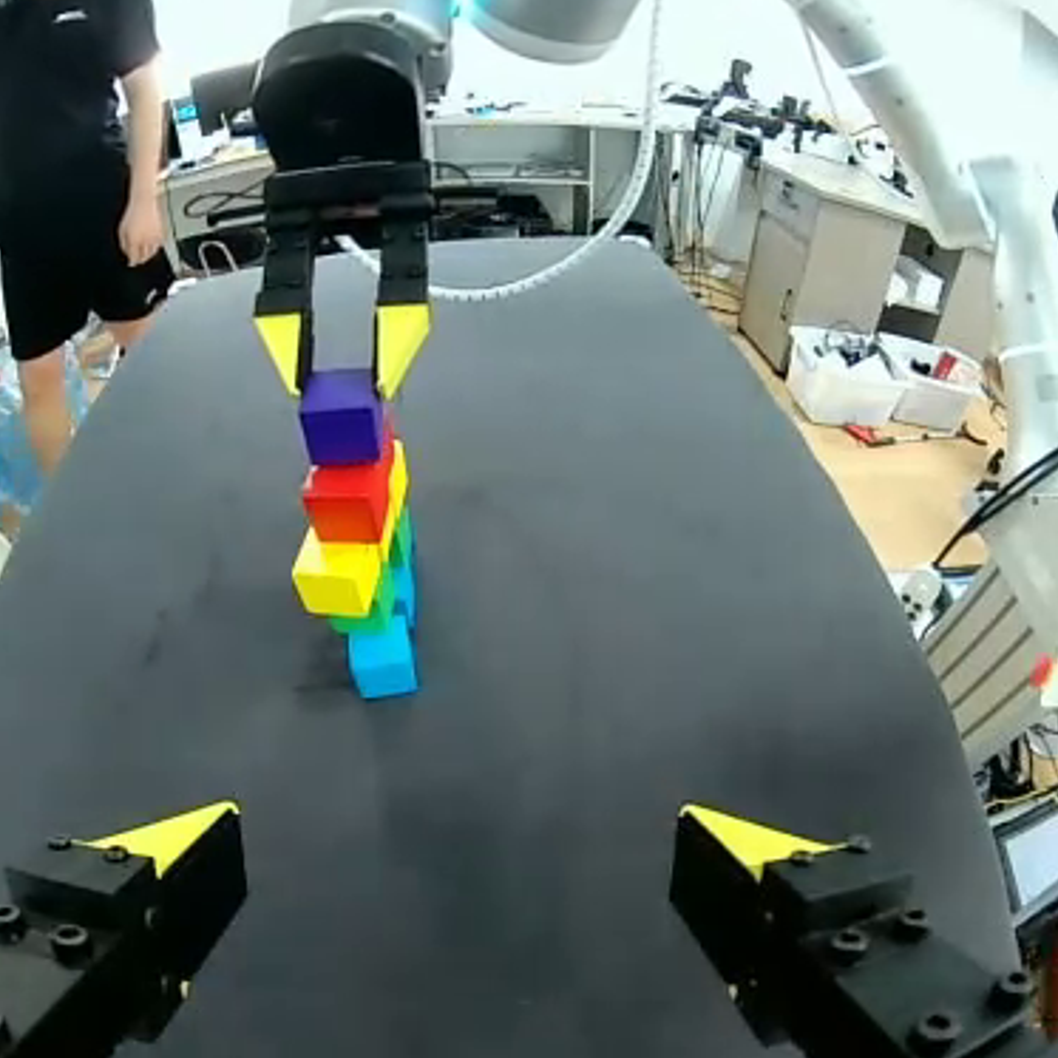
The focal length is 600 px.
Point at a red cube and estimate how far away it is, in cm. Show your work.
Position in the image: (344, 497)
Edge pixels: (309, 477), (385, 486)
Apparent size = √((385 − 309)² + (486 − 477)²) = 77 px
Real size ≈ 3.3 cm
Distance from the camera = focal length × real size / apparent size = 600 × 3.3 / 77 = 25.7 cm
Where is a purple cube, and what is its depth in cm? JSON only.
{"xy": [344, 412], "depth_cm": 22.5}
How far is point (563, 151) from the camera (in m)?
2.253
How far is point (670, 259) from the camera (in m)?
2.378
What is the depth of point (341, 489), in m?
0.244
